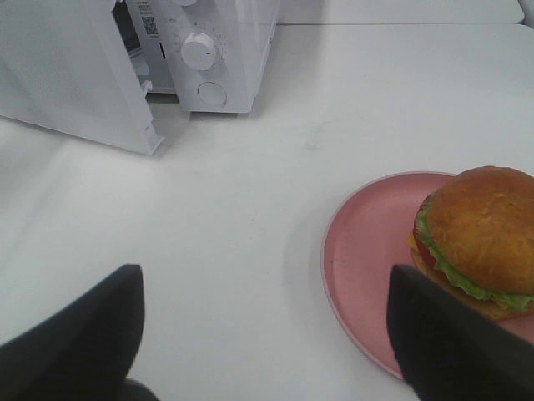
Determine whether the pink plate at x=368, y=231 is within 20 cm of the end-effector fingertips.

No

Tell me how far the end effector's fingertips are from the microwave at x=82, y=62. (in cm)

36.6 cm

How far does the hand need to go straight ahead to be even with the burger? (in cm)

15.5 cm

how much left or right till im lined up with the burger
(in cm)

Right by 14.5 cm

